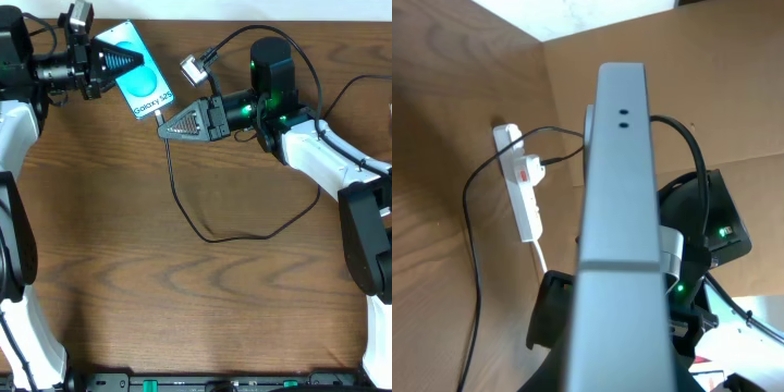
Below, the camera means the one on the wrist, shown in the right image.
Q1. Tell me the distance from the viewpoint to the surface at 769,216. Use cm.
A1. Estimated at 95.6cm.

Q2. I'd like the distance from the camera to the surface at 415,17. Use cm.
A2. Close to 43.9cm.

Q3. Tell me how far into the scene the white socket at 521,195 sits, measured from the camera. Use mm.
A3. The white socket at 521,195 sits about 610mm away.

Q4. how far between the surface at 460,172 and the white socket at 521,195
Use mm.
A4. The distance is about 145mm.

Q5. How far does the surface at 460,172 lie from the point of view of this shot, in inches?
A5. Somewhere near 18.9in.

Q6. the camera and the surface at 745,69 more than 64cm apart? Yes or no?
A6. yes

